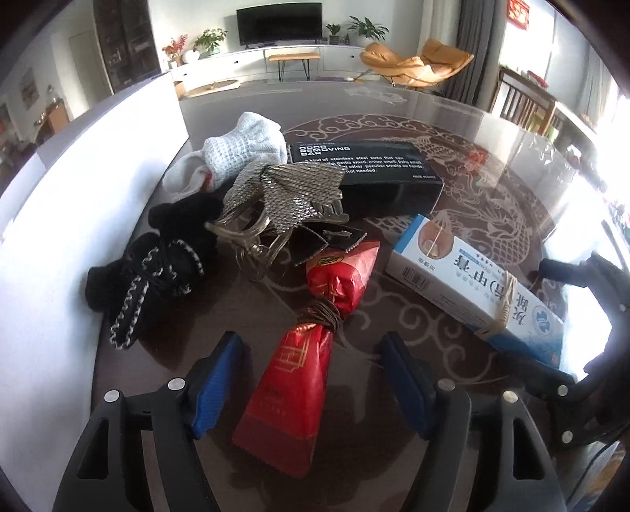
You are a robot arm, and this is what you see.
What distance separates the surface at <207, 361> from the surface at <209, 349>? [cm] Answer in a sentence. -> Measured point to point, the surface at <207, 361> and the surface at <209, 349> are 3 cm apart.
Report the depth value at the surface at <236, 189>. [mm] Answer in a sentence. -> The surface at <236, 189> appears at a camera distance of 118 mm.
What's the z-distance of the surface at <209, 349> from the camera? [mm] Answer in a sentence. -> The estimated depth of the surface at <209, 349> from the camera is 115 mm.
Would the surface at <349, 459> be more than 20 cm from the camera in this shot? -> No.
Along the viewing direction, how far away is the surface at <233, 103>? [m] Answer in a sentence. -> The surface at <233, 103> sits 0.30 m from the camera.
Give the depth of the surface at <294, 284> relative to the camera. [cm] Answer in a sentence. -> From where the picture was taken, the surface at <294, 284> is about 13 cm away.
